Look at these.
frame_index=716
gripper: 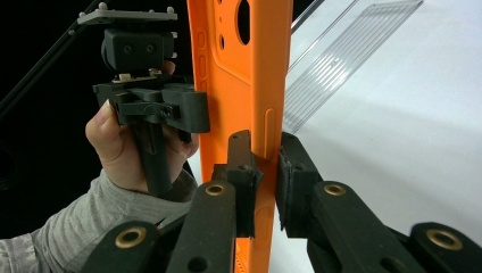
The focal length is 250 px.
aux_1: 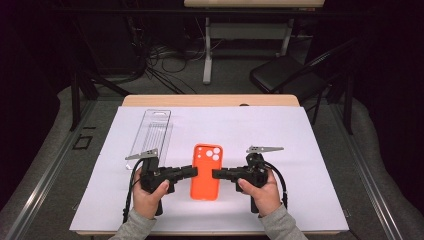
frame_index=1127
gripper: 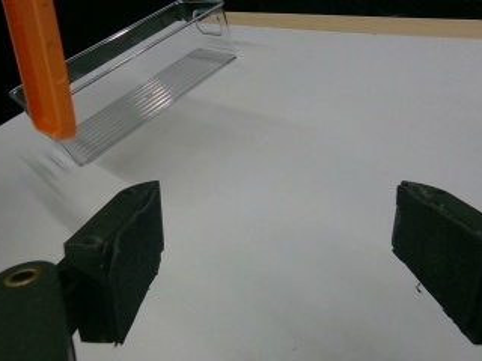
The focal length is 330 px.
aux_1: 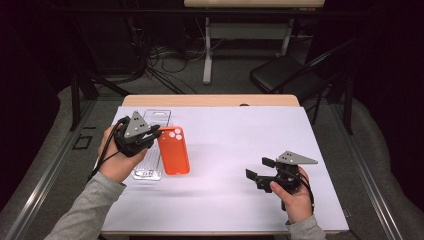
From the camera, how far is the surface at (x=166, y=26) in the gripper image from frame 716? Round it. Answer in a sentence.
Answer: The camera's distance to the surface at (x=166, y=26) in the gripper image from frame 716 comes out to 23 centimetres.
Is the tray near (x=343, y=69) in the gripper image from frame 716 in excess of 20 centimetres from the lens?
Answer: yes
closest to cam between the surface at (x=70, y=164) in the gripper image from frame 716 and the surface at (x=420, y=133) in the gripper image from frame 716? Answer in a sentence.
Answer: In the comparison between the surface at (x=70, y=164) in the gripper image from frame 716 and the surface at (x=420, y=133) in the gripper image from frame 716, the closer to the camera is the surface at (x=420, y=133) in the gripper image from frame 716.
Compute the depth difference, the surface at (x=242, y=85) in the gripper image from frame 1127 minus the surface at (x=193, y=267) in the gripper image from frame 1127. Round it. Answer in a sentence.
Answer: The depth of the surface at (x=242, y=85) in the gripper image from frame 1127 exceeds that of the surface at (x=193, y=267) in the gripper image from frame 1127 by 16 centimetres.
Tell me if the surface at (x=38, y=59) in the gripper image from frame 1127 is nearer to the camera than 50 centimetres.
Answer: yes
